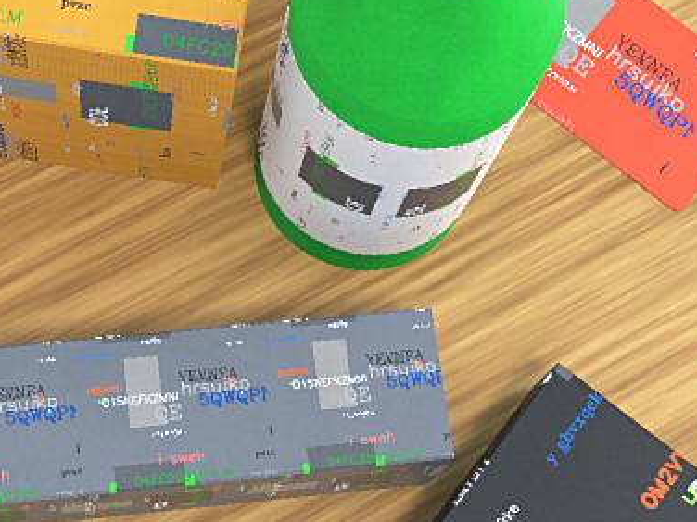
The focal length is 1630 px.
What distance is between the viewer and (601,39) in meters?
0.521

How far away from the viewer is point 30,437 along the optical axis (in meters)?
0.417

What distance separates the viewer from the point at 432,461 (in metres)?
0.433

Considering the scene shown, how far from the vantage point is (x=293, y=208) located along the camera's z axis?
46.3 centimetres

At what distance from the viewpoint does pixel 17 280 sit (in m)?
0.470

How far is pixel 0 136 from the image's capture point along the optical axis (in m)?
0.465

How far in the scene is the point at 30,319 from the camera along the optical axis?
0.467 metres
